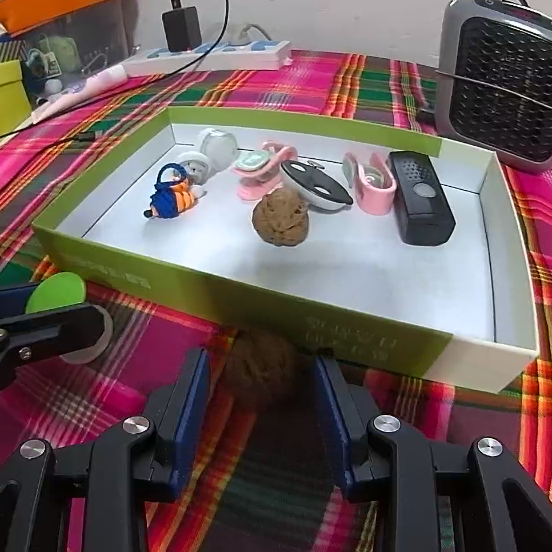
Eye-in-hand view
Input: What's the grasp width for the brown walnut @ (263, 363)? Roughly is fine.
Output: 3 cm.
Input: How far does the brown walnut @ (263, 363) sit from the box @ (260, 298)?
1: 5 cm
2: 10 cm
3: 2 cm
Output: 3
Input: Checking: how far is the box @ (260, 298) from my camera right now?
1: 12 cm
2: 20 cm
Output: 1
